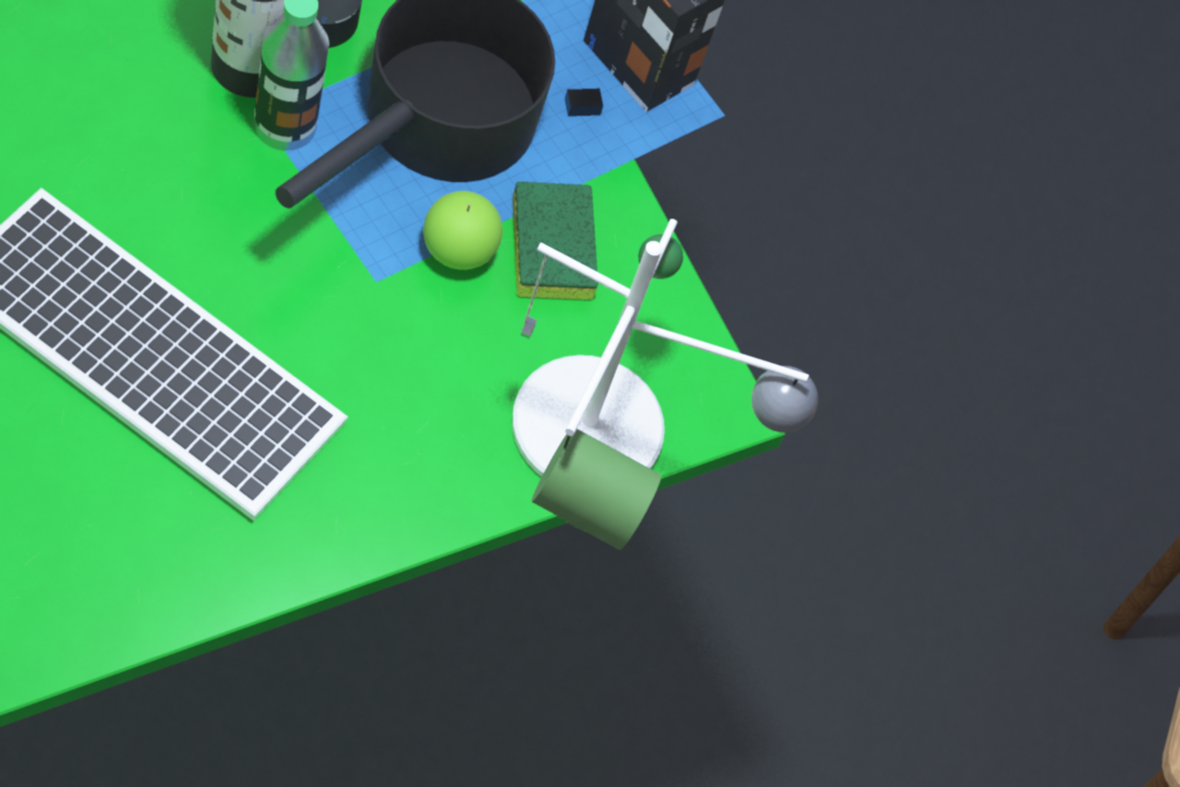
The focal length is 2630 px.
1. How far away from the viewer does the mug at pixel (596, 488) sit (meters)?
2.11 m.
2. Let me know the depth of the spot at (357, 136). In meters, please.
2.37 m.
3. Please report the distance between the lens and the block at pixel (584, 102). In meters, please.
2.55 m.
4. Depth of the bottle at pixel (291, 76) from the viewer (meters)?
2.38 m.
